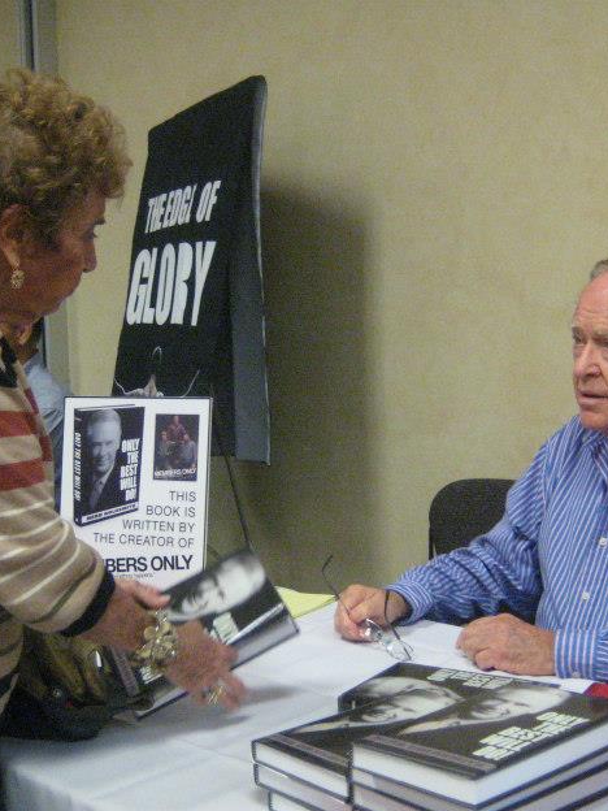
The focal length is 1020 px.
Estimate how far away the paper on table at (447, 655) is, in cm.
181.2
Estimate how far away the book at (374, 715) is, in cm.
118.1
